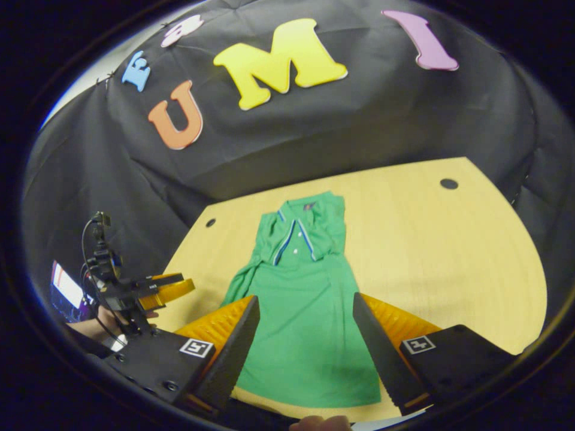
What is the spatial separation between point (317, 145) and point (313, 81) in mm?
242

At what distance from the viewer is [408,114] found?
42.2 centimetres

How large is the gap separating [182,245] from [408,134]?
0.958 m

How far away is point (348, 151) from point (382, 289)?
1.592 ft

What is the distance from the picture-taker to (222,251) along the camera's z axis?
567 mm

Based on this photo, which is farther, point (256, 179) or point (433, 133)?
point (256, 179)

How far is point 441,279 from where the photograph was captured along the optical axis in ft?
0.773

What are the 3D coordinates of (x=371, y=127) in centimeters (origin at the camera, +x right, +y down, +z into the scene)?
(25.0, -30.8, 49.3)

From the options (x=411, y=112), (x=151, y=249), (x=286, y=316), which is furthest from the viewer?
(x=151, y=249)

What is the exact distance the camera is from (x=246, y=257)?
0.499m

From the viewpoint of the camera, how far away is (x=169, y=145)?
2.111ft

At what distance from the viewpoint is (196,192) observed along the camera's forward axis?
842 millimetres

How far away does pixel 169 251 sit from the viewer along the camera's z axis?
0.912 meters

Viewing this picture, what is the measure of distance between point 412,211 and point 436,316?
287mm

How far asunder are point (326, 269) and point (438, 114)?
2.029ft

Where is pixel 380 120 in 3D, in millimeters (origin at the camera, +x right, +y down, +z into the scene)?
(272, -331, 466)

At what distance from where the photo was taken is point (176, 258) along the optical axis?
2.144ft

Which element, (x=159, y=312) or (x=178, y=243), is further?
(x=178, y=243)

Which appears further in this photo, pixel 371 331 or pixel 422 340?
pixel 371 331

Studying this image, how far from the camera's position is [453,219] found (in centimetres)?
31.3

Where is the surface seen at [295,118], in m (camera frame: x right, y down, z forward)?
(0.019, -0.341, 0.527)

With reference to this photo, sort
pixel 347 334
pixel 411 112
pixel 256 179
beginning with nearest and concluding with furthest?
pixel 347 334, pixel 411 112, pixel 256 179

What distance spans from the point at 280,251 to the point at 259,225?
6.56 inches
